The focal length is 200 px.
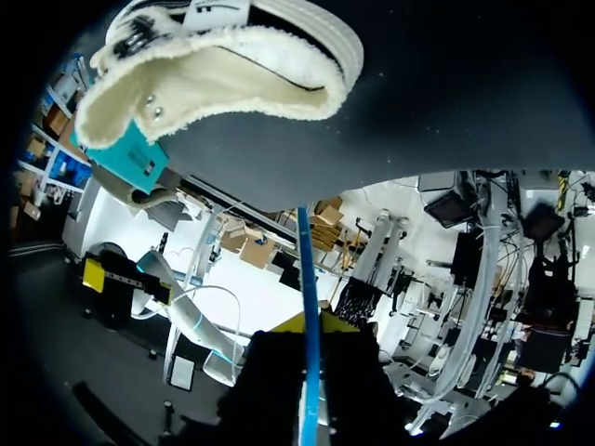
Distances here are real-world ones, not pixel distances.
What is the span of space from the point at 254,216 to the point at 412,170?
1.26 m

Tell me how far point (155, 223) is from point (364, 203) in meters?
3.09

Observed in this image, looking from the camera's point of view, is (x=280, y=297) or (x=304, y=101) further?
(x=280, y=297)

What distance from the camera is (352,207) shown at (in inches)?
86.65

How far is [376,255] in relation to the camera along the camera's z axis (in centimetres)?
180.1

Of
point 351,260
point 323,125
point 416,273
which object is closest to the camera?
point 323,125

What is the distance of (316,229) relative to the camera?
113.17 inches

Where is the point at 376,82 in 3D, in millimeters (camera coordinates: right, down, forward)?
(49, -116, 104)

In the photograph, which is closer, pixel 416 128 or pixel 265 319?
pixel 416 128

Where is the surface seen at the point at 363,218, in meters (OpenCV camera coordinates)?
(0.657, -0.242, 2.384)

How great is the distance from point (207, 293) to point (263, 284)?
0.99 m

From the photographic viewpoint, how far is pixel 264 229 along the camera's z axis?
135.6 centimetres

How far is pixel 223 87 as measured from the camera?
0.10 meters

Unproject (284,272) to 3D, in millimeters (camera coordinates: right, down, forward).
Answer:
(-442, 575, 3198)

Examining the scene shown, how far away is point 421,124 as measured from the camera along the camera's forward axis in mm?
122

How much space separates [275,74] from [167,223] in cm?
313.8

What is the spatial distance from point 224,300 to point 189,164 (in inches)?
116.73

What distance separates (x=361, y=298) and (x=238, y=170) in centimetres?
159.0

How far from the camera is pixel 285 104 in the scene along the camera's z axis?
11.4 centimetres

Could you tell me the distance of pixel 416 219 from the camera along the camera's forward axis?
1795 millimetres

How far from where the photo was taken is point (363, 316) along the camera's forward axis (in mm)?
1691

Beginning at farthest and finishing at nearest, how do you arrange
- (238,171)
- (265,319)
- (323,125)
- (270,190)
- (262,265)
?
1. (265,319)
2. (262,265)
3. (270,190)
4. (238,171)
5. (323,125)

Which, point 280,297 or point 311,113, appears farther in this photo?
point 280,297
